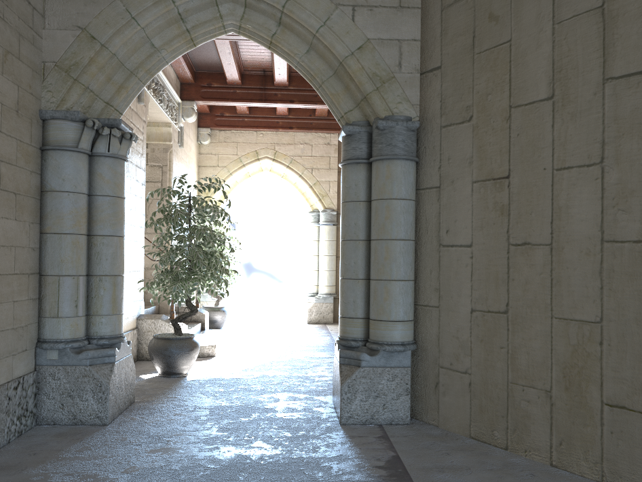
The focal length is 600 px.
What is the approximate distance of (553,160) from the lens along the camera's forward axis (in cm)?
278

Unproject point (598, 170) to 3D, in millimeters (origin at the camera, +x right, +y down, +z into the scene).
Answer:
(1188, -300, 2579)

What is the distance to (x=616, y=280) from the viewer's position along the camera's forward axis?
2.48 meters

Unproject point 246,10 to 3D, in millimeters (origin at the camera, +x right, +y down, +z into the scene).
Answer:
(-444, -1363, 3613)

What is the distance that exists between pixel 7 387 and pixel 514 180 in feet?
8.82

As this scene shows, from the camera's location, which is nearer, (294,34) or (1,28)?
(1,28)

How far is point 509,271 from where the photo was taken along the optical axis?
2.97m

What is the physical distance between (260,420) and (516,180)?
1.93 m

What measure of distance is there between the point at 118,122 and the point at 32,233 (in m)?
0.79

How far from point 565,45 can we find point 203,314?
5315 mm

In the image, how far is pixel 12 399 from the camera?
9.80 feet

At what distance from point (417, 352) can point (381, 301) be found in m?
0.39

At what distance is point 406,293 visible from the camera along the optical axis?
3.43 m

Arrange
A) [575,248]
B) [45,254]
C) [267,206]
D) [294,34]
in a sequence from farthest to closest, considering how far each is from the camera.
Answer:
[267,206], [294,34], [45,254], [575,248]

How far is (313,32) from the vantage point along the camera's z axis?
138 inches

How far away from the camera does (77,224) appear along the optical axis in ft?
11.1

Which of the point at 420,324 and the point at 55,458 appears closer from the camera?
the point at 55,458

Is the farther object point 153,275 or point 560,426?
point 153,275

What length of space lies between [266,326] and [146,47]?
5704 mm

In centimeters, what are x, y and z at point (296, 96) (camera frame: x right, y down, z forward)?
(-31, -183, 769)

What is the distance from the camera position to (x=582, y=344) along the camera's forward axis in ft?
8.54

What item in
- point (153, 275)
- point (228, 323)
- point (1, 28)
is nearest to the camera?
point (1, 28)

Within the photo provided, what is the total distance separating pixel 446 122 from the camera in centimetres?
339
